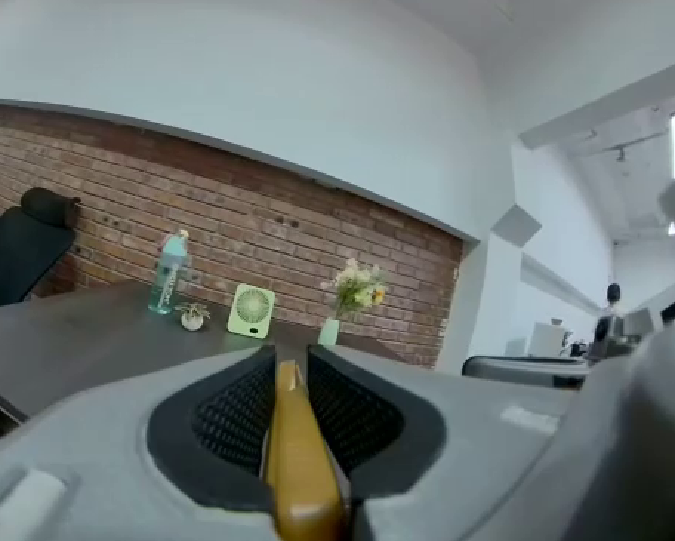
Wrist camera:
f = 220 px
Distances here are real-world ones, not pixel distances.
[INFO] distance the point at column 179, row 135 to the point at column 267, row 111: 409 millimeters.
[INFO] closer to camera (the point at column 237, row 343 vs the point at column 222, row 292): The point at column 237, row 343.
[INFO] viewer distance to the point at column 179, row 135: 709 millimeters.
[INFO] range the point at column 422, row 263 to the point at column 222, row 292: 1072 millimeters.
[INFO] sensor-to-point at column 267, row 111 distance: 787 millimeters.
